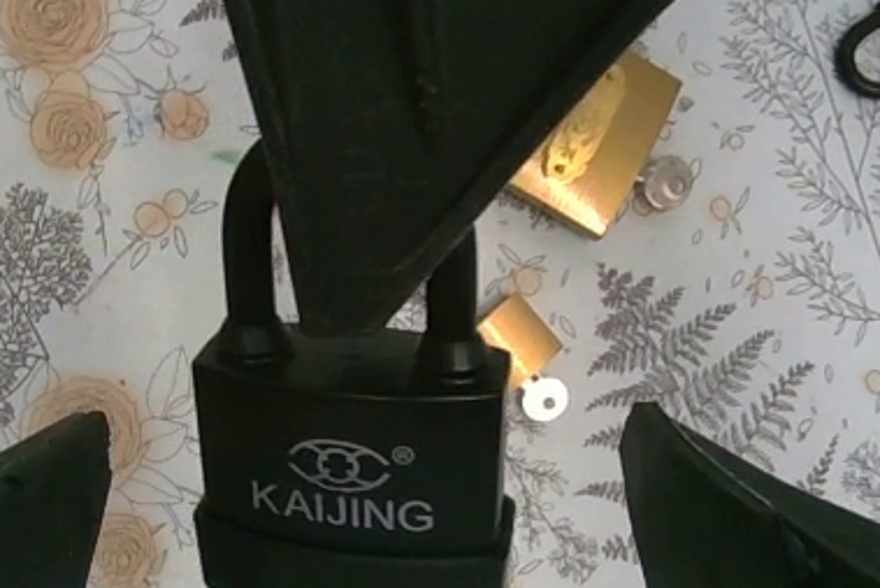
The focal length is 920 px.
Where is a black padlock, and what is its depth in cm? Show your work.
Location: (356, 512)
Opposite edges: (196, 391), (505, 386)
Size in the image = √((505 - 196)² + (391 - 386)²) = 309 px
Physical size ≈ 5.1 cm
Depth = focal length · physical size / size in the image = 920 · 5.1 / 309 = 15.2 cm
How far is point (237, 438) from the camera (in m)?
0.152
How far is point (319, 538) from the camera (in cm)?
15.3
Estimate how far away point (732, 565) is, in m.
0.104
